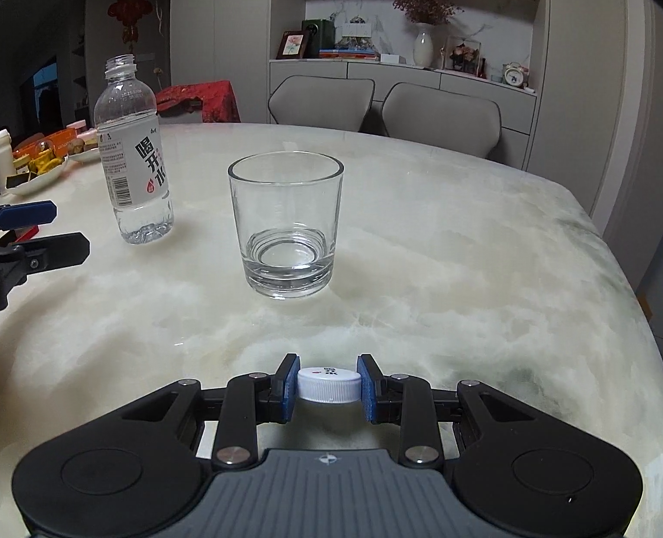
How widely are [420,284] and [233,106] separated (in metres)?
1.281

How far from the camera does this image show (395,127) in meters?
1.167

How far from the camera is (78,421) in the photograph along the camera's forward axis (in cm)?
12.7

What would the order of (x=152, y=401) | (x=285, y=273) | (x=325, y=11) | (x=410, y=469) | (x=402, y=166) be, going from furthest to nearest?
(x=325, y=11) → (x=402, y=166) → (x=285, y=273) → (x=152, y=401) → (x=410, y=469)

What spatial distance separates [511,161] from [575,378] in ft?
4.342

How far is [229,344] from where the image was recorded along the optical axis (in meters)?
0.187

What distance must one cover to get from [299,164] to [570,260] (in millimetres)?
309

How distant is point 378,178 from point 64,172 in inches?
29.20

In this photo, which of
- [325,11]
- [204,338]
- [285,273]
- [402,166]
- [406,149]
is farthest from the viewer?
[325,11]

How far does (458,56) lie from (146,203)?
5.233ft

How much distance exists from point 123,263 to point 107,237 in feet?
0.243

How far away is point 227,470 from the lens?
2.06 inches

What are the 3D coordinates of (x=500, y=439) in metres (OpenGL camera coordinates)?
(0.037, -0.037, -0.057)

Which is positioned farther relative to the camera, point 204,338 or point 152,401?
point 204,338

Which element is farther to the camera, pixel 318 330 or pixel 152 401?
pixel 318 330

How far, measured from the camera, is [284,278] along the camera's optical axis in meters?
0.213

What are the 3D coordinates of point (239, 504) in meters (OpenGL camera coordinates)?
(-0.015, -0.039, -0.042)

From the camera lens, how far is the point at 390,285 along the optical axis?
9.55 inches

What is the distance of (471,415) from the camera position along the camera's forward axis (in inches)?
2.86

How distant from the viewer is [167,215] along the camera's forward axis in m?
0.288

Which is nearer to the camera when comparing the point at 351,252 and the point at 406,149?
the point at 351,252

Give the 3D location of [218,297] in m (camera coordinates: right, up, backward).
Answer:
(-0.081, -0.020, -0.223)

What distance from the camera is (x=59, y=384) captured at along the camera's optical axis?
5.63 inches
